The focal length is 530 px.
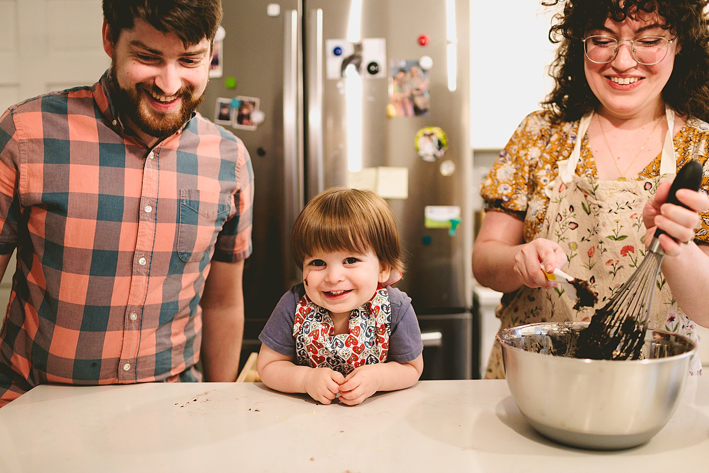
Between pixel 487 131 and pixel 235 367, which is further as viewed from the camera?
pixel 487 131

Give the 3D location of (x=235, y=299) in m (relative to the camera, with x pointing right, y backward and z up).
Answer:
(-0.30, -1.33, -0.16)

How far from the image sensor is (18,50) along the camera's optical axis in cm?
222

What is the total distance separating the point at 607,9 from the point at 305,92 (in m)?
1.23

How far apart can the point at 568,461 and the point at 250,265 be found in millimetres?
1551

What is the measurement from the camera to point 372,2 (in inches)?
79.3

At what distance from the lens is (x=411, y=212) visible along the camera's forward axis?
6.82 feet

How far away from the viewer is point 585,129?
117 cm

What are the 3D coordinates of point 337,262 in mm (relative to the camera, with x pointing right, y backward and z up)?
(-29, -889, -44)

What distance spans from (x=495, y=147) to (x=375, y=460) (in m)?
2.05

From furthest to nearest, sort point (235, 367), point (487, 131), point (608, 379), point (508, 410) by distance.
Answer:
point (487, 131) > point (235, 367) > point (508, 410) > point (608, 379)

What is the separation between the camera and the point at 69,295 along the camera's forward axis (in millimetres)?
1032

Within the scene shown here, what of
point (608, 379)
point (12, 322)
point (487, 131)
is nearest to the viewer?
point (608, 379)

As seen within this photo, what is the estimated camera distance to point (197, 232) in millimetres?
1111

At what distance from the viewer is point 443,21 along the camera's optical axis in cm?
204

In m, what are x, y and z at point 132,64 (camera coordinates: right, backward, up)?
(-0.40, -0.96, 0.31)

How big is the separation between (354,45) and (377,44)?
0.09 m

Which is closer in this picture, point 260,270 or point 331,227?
point 331,227

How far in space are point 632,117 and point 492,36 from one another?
1.40 metres

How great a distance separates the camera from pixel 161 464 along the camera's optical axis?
0.66 metres

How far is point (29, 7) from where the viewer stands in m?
2.20

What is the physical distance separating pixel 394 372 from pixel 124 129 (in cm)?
71

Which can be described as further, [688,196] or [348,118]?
[348,118]
